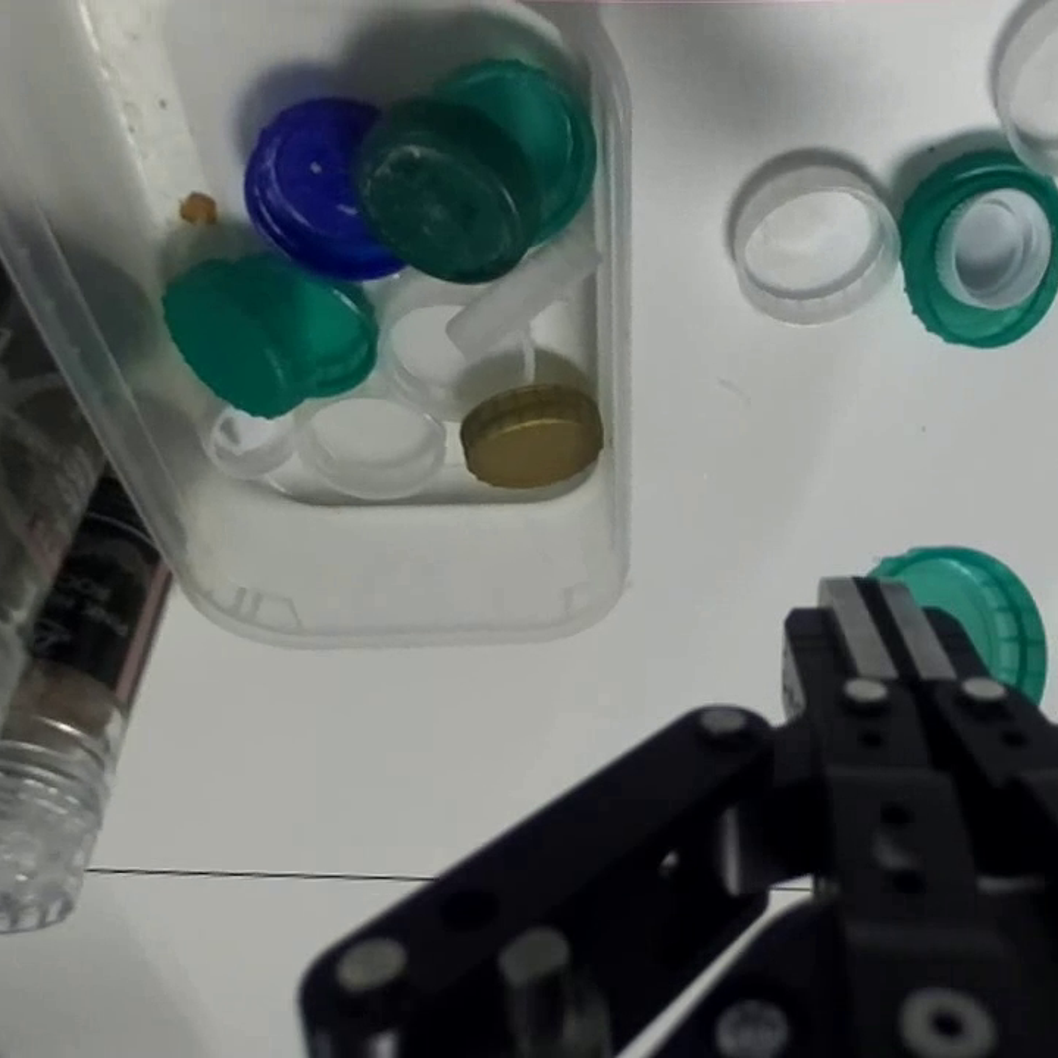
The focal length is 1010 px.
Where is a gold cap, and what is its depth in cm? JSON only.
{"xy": [532, 435], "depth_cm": 26.9}
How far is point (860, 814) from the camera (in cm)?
9.5
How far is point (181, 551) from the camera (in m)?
0.263
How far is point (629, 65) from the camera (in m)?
0.218
